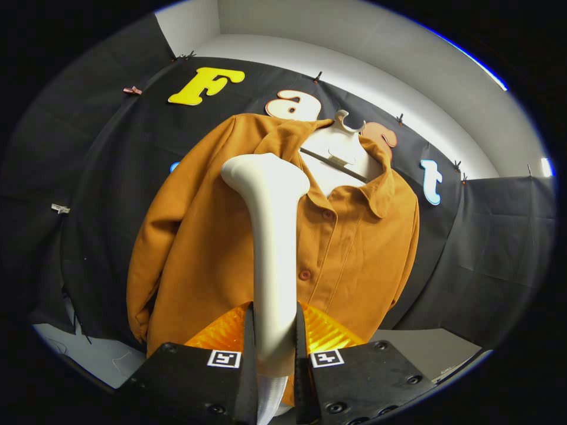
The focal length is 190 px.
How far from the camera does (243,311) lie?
4.37 inches

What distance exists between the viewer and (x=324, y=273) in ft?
0.79

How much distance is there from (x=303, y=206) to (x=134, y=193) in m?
0.62

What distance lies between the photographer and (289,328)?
10.2 centimetres

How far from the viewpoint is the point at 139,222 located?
0.53m

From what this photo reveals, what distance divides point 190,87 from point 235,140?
2.316 ft

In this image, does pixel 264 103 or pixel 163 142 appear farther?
pixel 264 103

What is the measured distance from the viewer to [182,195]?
0.719ft

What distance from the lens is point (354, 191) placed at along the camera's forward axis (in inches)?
10.32

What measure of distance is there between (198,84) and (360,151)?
789 millimetres

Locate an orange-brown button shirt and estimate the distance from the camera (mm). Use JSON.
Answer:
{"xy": [189, 236], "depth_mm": 210}

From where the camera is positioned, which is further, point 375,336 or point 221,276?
point 375,336

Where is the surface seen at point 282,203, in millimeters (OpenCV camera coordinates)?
(-1, -8, 137)

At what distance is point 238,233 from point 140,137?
69.5cm

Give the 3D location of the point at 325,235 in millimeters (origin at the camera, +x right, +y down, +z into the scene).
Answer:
(55, 34, 248)

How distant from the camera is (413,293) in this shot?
2.493 feet

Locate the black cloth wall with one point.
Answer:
(485,248)

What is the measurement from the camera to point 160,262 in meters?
0.20

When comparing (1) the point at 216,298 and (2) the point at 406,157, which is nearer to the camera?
(1) the point at 216,298

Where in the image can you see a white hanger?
(341, 147)

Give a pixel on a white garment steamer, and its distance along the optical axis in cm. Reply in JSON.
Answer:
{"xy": [273, 236], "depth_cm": 12.7}
